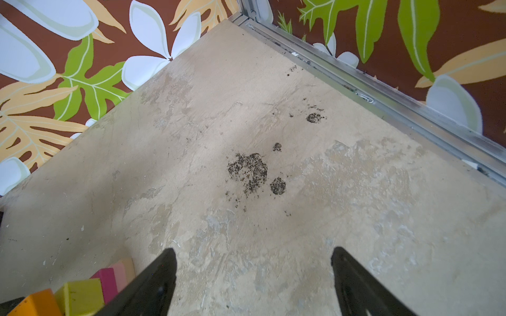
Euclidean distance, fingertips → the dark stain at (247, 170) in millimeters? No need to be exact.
138 mm

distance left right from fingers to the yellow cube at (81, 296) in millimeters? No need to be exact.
Left 148 mm

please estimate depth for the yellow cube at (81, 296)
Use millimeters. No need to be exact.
155 mm

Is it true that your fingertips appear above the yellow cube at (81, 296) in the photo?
Yes

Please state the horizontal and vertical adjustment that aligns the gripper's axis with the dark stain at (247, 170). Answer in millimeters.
Left 3 mm, down 30 mm

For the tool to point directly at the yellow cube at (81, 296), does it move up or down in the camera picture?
Down

